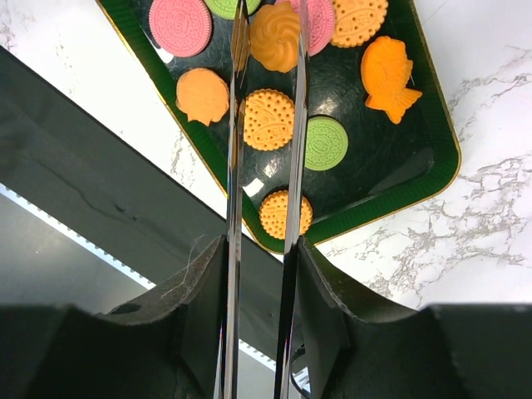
Q: To shift the view from the round pink cookie at (179, 22) toward the orange fish-shaped cookie at (386, 66), should the camera pan left or right?
A: Right.
Q: If a robot sorting these two by position mixed up its rule and ordered them right-to-left instead of left-to-right, which comes first, the orange fish-shaped cookie at (386, 66) or the round pink cookie at (179, 22)?
A: The orange fish-shaped cookie.
Q: If this image were displayed mirrored, would the ridged orange cookie at (359, 17) show up on the right or left half?
A: Left.
